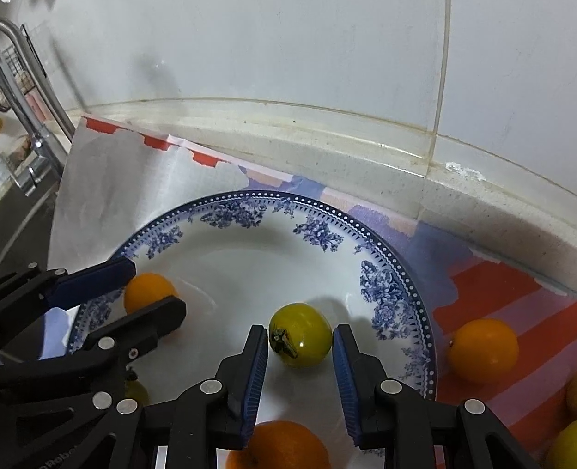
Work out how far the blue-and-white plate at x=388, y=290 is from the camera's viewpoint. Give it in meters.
It's roughly 0.133 m from the lens.
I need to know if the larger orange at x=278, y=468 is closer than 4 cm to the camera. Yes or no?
No.
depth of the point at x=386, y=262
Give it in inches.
Around 5.6 in.
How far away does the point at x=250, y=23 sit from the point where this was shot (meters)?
Close to 0.131 m.
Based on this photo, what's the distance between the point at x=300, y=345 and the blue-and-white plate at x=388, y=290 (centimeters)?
About 5.5 cm, straight-line.
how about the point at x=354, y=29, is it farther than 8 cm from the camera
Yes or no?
Yes.
